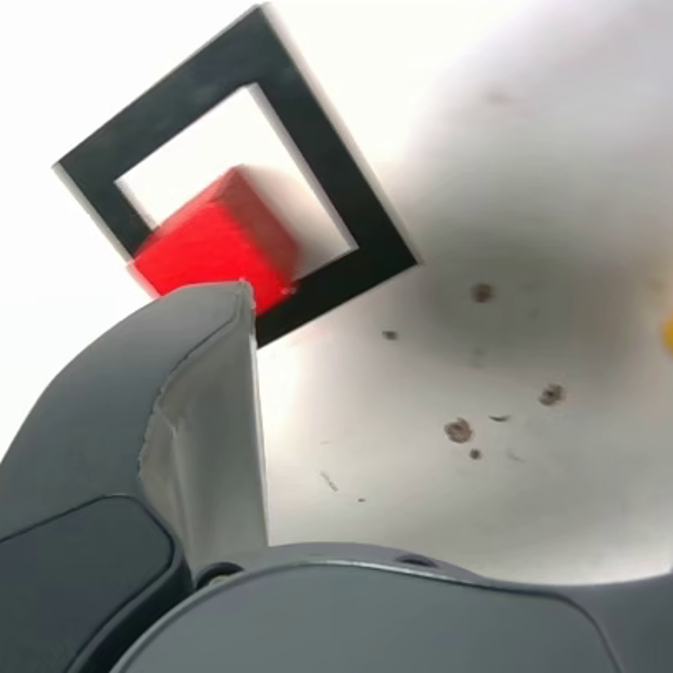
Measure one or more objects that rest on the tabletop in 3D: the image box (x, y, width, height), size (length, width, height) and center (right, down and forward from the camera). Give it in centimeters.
1. red cube: [131, 168, 168, 146]; [4.2, 4.0, 4.1]; [-4.0, -3.1, 22.7] cm

